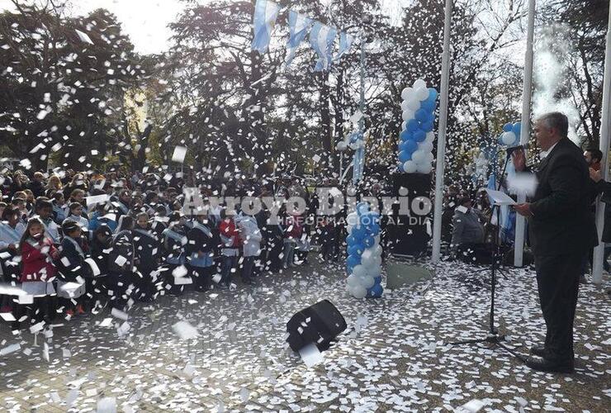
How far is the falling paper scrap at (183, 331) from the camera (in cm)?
704.3
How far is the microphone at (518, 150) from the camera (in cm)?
455.9
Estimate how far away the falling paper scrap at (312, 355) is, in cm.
526.2
